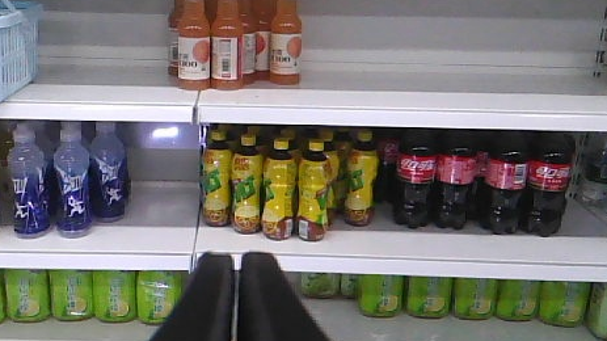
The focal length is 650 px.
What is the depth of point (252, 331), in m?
0.09
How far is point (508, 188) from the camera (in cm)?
131.3
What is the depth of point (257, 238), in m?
1.31
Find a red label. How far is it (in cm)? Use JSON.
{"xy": [548, 177], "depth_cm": 130.0}
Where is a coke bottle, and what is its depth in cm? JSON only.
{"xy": [417, 148], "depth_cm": 132.8}
